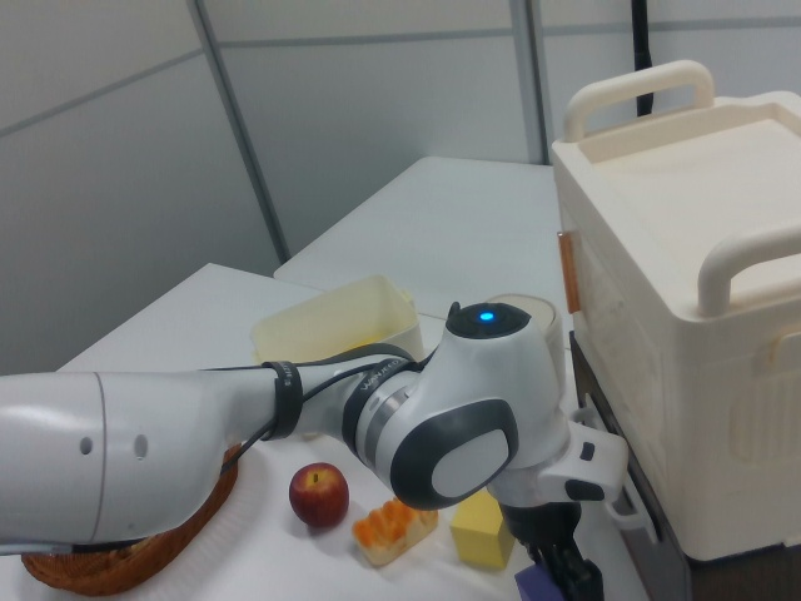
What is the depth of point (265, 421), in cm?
62.9
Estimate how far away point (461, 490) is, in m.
0.593
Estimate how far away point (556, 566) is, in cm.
72.5
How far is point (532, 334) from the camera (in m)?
0.608
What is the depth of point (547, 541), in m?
0.696
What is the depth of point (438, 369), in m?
0.603
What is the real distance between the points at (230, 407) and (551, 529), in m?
0.315
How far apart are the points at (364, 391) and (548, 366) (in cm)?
15.5
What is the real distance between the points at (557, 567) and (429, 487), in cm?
22.2
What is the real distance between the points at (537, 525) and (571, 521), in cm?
3.4
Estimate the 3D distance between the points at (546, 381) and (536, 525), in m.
0.152
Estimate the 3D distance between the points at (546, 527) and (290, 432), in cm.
24.6
